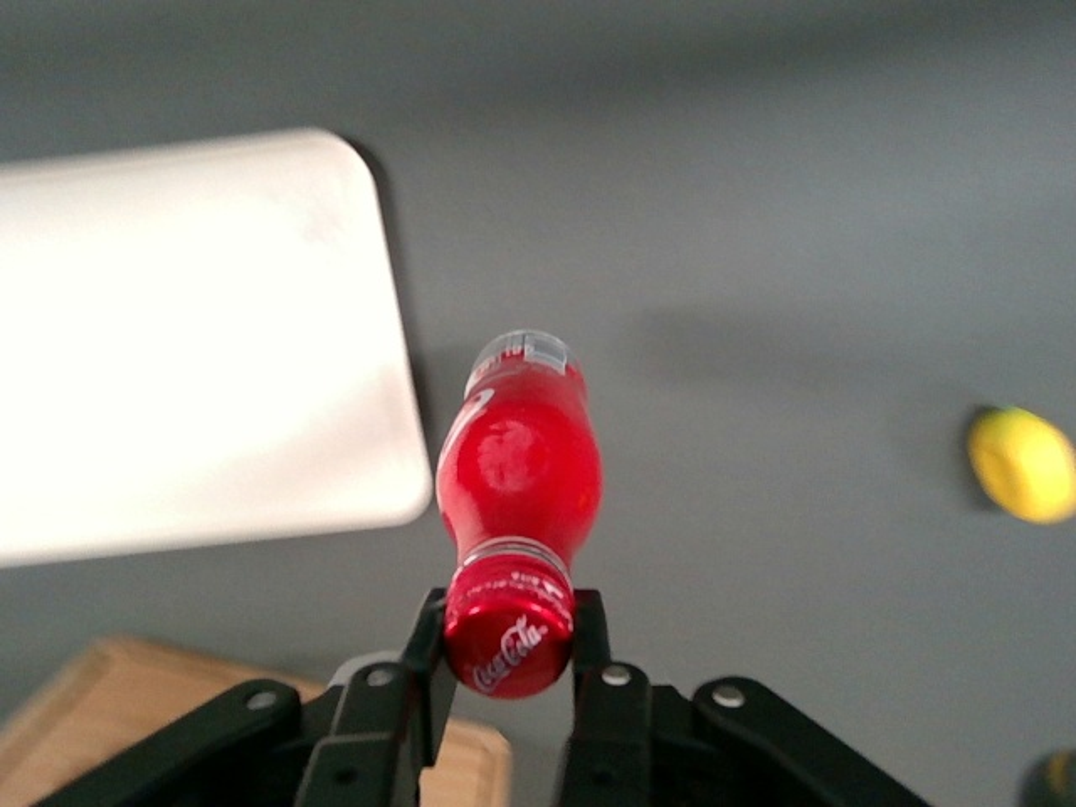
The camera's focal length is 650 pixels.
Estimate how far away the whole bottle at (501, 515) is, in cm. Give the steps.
Real size ≈ 4.3 cm
Edge pixels: (443, 515), (596, 515)
Size in the image = 596 - 443 = 153 px
Depth = focal length * real size / size in the image = 650 * 4.3 / 153 = 18.3 cm
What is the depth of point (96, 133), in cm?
39.1
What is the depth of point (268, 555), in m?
0.49
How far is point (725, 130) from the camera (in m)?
0.40
